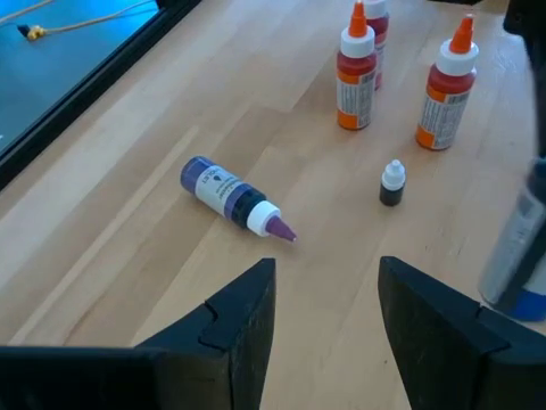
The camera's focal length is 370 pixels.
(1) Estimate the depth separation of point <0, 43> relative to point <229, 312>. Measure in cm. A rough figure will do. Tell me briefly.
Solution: Relative to point <229, 312>, point <0, 43> is further back by 239 centimeters.
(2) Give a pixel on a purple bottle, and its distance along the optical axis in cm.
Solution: <229, 198>, 31 centimeters
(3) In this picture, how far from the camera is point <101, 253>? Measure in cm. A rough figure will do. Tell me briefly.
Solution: Relative to the camera, point <101, 253> sits at a depth of 33 centimeters.
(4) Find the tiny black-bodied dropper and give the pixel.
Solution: <391, 181>
